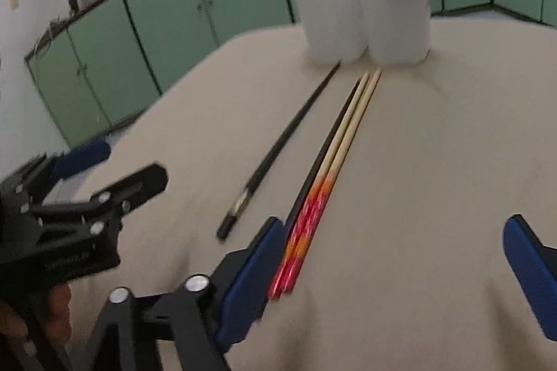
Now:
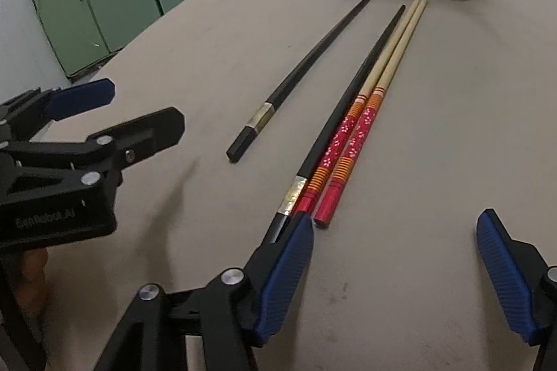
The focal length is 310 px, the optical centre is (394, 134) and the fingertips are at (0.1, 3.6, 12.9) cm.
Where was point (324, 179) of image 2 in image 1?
[289, 255]
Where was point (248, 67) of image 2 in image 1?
[229, 156]
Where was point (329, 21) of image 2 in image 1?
[296, 104]
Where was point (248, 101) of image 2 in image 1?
[231, 188]
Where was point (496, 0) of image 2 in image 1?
[450, 57]
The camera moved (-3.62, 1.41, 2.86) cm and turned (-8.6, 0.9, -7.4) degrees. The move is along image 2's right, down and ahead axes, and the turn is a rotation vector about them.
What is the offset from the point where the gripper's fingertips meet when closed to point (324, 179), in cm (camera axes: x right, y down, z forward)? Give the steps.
In image 1: (289, 255)
Lens distortion: too large to triangulate
Depth by eye ≈ 13.3 cm
Right of the camera = (x − centre x) × depth ÷ focal length = (324 − 394) × 13.3 ÷ 310 = -3.0 cm
Down from the camera = (y − centre y) × depth ÷ focal length = (179 − 134) × 13.3 ÷ 310 = 1.9 cm
From the fingertips = (right, down, depth) − fingertips = (-3.0, 1.9, 13.3) − (0.1, 3.6, 12.9) = (-3.1, -1.7, 0.4) cm
Between the fingers? maybe
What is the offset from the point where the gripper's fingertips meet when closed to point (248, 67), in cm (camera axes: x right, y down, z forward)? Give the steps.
In image 1: (229, 156)
Lens distortion: too large to triangulate
Depth by eye ≈ 20.2 cm
Right of the camera ≈ -10.5 cm
Down from the camera ≈ -4.8 cm
From the fingertips = (right, down, depth) − fingertips = (-10.5, -4.8, 20.2) − (0.1, 3.6, 12.9) = (-10.6, -8.4, 7.3) cm
Between the fingers? no
